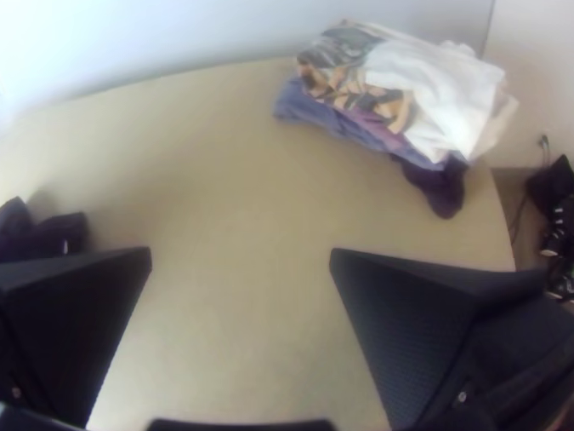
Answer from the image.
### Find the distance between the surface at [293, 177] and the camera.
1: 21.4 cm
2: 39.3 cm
2

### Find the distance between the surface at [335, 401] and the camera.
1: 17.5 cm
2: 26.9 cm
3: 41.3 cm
2

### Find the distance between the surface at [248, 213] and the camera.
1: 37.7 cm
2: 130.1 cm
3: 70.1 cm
1

